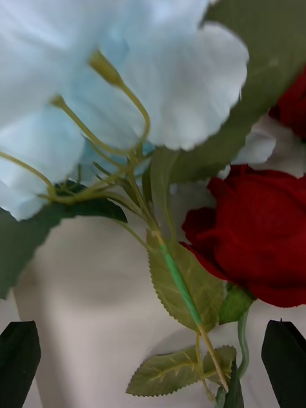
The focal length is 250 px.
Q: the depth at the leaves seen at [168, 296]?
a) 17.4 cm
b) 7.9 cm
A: a
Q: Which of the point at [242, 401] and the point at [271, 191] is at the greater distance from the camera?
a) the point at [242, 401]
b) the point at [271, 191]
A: a
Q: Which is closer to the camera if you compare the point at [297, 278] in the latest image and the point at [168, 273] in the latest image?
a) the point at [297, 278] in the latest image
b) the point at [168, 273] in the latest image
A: a
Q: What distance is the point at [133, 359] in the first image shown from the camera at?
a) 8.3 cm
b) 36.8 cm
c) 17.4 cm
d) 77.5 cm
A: c
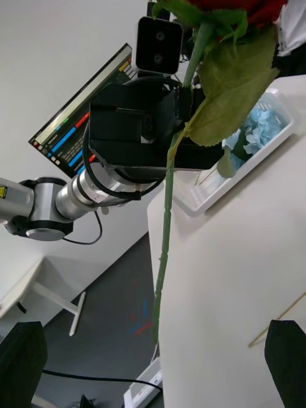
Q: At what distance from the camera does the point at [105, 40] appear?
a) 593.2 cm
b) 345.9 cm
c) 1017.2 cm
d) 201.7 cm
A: d
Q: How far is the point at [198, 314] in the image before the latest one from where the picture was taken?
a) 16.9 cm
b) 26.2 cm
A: a
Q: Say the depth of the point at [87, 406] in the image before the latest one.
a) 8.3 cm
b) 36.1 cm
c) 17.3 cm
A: c
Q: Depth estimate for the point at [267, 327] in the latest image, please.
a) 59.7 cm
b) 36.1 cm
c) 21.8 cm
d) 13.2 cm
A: b
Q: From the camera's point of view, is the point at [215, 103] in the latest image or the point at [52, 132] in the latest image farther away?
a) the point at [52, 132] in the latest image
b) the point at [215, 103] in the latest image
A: a
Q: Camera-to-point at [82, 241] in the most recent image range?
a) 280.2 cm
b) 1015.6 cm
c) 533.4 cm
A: a
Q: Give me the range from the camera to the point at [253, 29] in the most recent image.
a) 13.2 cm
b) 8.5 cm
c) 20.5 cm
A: a
